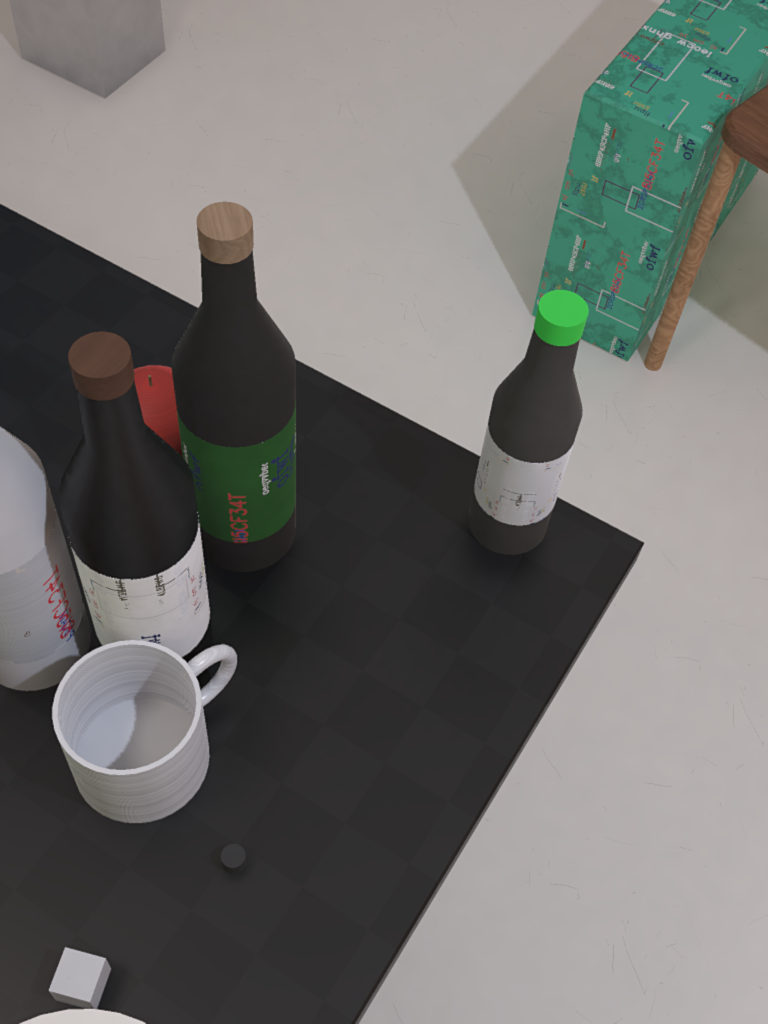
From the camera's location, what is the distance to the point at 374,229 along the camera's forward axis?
204.0 cm

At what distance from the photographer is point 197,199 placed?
205.5 cm

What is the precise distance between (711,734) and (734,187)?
95.5 cm

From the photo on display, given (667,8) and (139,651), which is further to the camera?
(667,8)

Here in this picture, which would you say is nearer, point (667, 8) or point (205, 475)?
point (205, 475)

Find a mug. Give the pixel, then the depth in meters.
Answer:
(138, 726), 0.798 meters

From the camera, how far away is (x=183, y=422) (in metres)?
0.76

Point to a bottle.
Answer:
(530, 432)

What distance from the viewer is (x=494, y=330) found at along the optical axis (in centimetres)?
192.8

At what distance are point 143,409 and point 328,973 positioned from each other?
40.5 centimetres

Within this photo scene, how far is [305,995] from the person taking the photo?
0.71 metres

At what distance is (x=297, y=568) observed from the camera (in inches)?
34.57

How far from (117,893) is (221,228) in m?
0.41

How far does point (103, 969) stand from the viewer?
69.6cm

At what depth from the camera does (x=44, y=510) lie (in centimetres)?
68.6

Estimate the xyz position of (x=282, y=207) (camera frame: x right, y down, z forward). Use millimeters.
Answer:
(-173, -519, 2056)

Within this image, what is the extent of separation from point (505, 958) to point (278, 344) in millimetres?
926

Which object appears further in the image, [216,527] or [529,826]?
[529,826]

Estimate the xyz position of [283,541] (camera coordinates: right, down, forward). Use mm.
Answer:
(-72, 21, 867)
